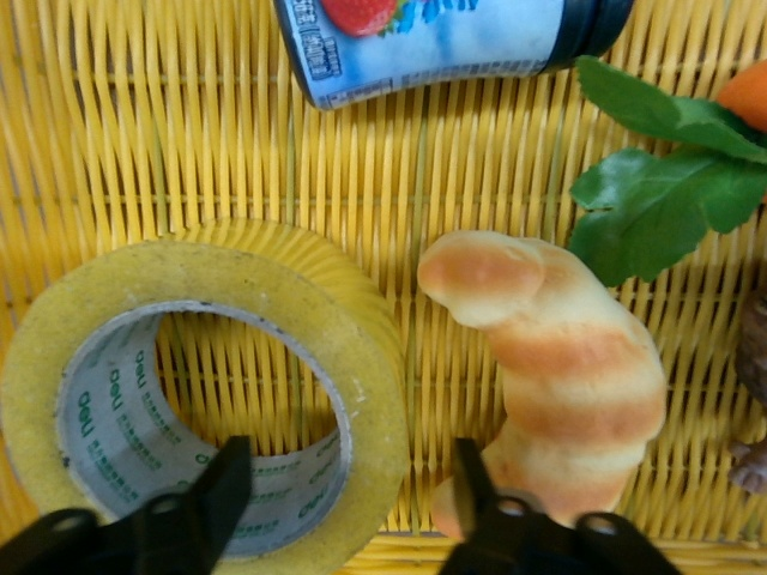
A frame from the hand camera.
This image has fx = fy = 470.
Bucketing x into two bins where bin 0 is the right half, which does the tape seen at [97, 440] fall in, column 0 or column 1?
A. column 1
B. column 0
Answer: A. column 1
Which side edge, right or left, would the yellow basket seen at [156, 116] leave the frame through if it took the longest horizontal path out?
A. left
B. right
Answer: B. right
Rotating the image by a half turn, which half holds the yellow basket seen at [156, 116], right or left?
A. right
B. left
Answer: A. right
I want a half-size crop that includes the tape seen at [97, 440]. Which half do I discard, right or left?
A. right
B. left
Answer: A. right
